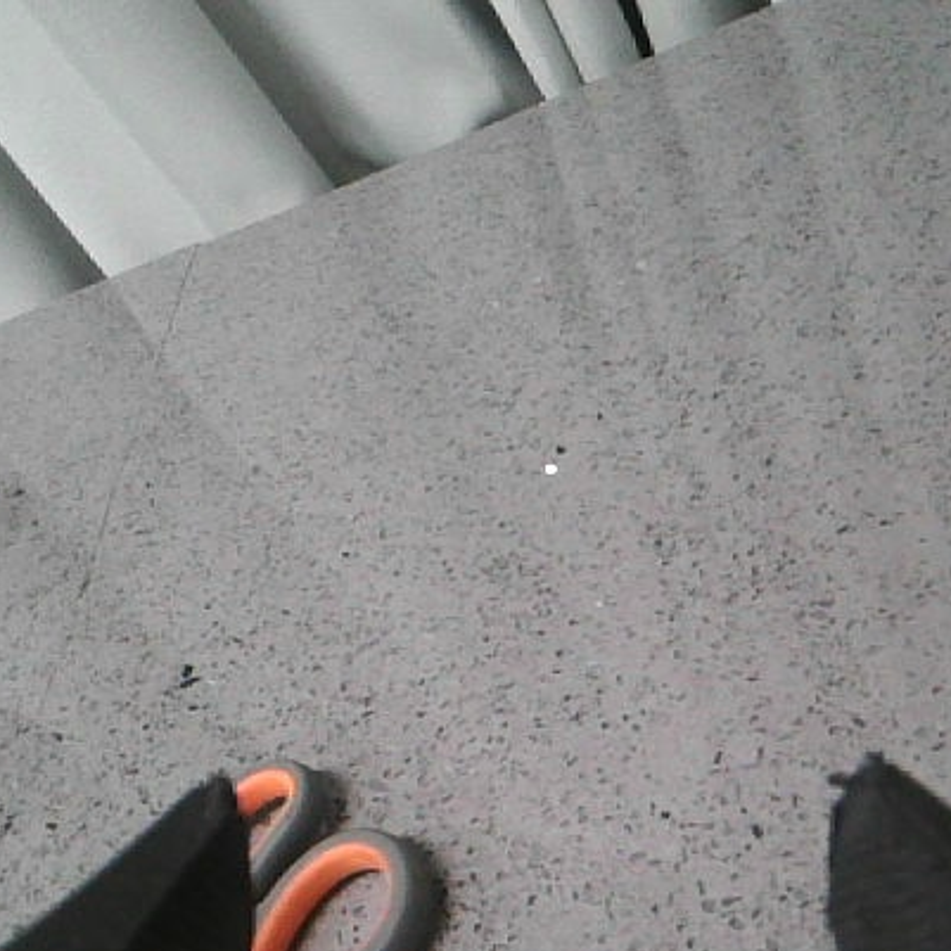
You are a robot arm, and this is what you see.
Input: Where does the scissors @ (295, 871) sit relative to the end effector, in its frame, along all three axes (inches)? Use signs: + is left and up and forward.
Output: (2.3, -3.8, 5.1)
